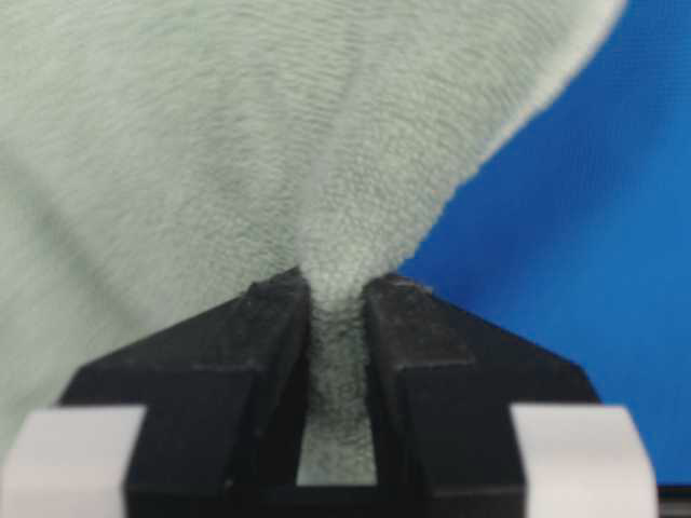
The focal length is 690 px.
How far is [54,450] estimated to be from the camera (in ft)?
0.297

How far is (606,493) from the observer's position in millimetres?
87

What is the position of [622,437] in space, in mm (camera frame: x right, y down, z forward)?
(38, 24, 90)

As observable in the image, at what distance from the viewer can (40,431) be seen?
0.301 feet

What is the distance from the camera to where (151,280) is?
20.0 centimetres

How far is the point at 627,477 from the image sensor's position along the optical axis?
0.284 feet

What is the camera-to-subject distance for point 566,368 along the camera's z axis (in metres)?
0.104

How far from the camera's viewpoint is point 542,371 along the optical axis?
10.4 centimetres

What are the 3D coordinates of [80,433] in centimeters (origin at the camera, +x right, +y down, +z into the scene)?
(-3.3, 2.3, 8.9)

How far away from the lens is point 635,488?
3.36 inches

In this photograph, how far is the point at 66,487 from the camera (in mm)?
86
